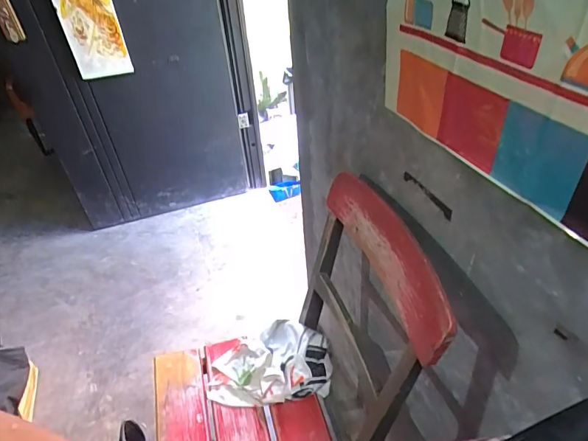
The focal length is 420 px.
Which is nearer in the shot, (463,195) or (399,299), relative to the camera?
(463,195)

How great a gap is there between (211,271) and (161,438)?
2.953 feet

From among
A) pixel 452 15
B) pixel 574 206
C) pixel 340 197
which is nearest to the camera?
pixel 574 206

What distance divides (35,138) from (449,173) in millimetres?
2576

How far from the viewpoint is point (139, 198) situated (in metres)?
2.013

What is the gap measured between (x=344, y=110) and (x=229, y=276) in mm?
1140

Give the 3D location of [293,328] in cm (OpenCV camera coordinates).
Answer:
(-0.2, 27.2, 106.1)

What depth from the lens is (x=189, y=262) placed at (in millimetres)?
1834

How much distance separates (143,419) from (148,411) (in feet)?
0.095

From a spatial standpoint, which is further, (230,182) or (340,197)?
(230,182)

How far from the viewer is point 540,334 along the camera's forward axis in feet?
1.771

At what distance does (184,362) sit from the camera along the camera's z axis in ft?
3.473

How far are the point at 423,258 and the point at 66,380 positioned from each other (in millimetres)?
1410

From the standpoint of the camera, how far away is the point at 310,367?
3.181 ft

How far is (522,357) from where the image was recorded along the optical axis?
592mm

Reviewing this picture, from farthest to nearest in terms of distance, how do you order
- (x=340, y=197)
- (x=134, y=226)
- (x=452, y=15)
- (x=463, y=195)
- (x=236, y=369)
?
1. (x=134, y=226)
2. (x=236, y=369)
3. (x=340, y=197)
4. (x=463, y=195)
5. (x=452, y=15)

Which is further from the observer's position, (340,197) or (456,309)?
(340,197)

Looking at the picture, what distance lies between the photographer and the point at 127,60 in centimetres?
168.0

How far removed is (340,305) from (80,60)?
1.485m

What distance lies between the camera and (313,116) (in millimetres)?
944

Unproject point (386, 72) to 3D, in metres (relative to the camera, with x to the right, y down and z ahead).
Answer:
(0.143, -0.229, 0.653)

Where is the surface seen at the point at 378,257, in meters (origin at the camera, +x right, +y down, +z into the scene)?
(0.151, 0.066, 0.759)

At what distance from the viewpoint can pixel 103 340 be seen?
1.626 meters
